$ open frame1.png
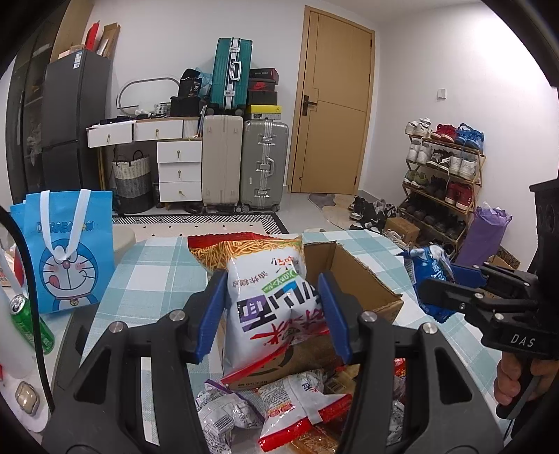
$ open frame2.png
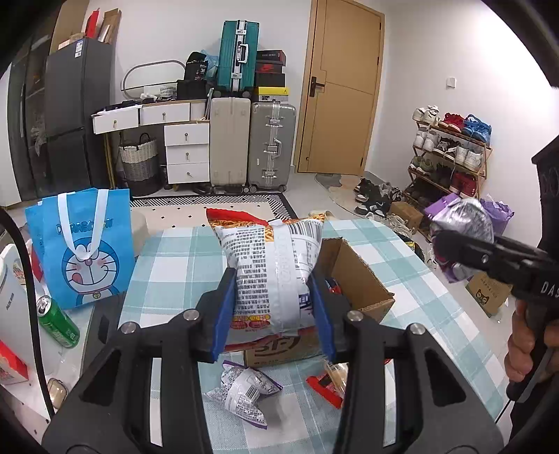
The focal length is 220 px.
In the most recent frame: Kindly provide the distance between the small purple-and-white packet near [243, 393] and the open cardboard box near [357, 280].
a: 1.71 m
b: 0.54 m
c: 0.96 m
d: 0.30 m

d: 0.30 m

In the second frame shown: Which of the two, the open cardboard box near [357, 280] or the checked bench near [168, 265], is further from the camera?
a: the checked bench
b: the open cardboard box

a: the checked bench

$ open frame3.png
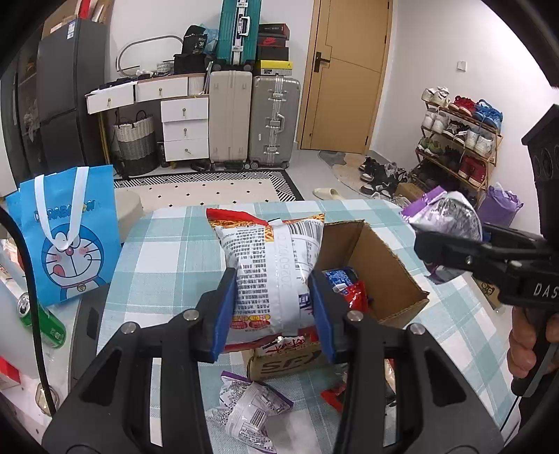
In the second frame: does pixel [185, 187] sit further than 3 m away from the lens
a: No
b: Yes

a: No

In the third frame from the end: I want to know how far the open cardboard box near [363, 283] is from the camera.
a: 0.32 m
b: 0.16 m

a: 0.32 m

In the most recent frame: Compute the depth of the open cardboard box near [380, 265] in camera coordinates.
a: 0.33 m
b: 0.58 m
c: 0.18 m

a: 0.33 m

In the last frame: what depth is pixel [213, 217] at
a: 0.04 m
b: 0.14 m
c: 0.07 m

b: 0.14 m

